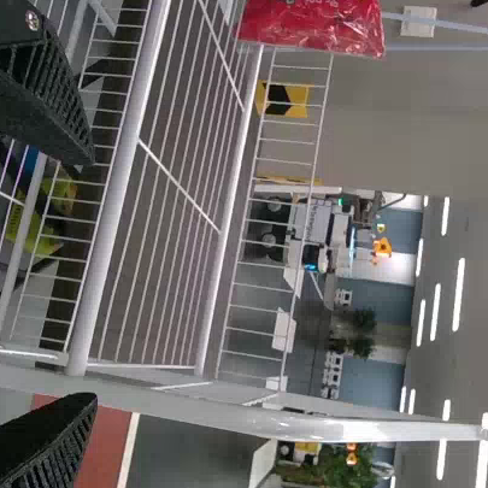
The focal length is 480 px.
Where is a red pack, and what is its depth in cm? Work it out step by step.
Location: (339, 21)
Endpoints: (241, 24), (381, 24)
Size in the image = 381 - 241 = 140 px
Actual size ≈ 15.8 cm
Distance = focal length × actual size / size in the image = 480 × 15.8 / 140 = 54.2 cm
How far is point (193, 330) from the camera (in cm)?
54.4
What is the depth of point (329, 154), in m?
2.114
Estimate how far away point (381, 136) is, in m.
1.877
